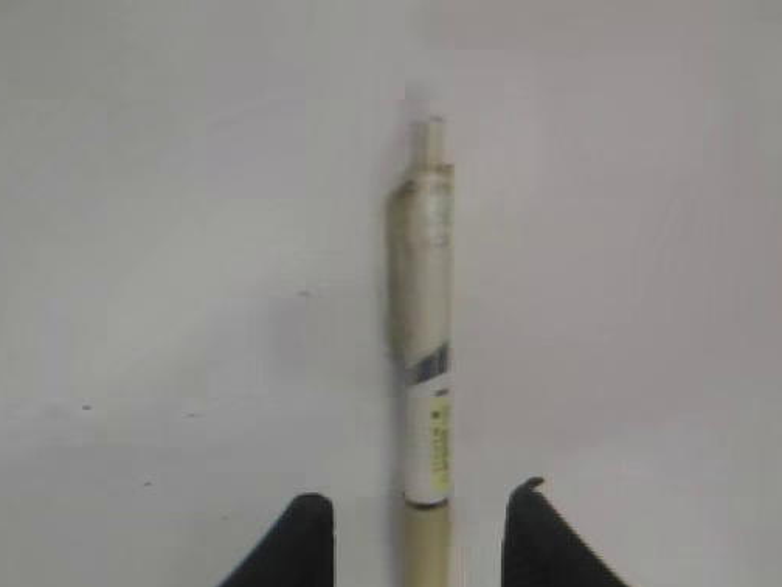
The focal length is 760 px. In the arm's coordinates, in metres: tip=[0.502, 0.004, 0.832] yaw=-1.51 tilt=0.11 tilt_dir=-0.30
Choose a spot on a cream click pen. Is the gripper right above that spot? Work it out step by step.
Cream click pen: pixel (429, 418)
Spot straight below the gripper: (405, 407)
Gap right in the image ≈ 0.007 m
Gap up in the image ≈ -0.003 m
Image right, in the arm's axes = (cos(yaw), sin(yaw)) = (cos(-1.51), sin(-1.51)) = (0.061, -0.998)
Image up, in the arm's axes = (-sin(yaw), cos(yaw)) = (0.998, 0.061)
Move = gap right * image right + gap up * image up = 0.007 * (0.061, -0.998) + (-0.003) * (0.998, 0.061) = (-0.003, -0.007) m
Target = tip + move = (0.502, 0.004) + (-0.003, -0.007) = (0.499, -0.003) m
Distance to move = sqrt((-0.003)^2 + (-0.007)^2) = 0.008 m
Lined up (within 0.02 m)? 0.008 < 0.02, so yes
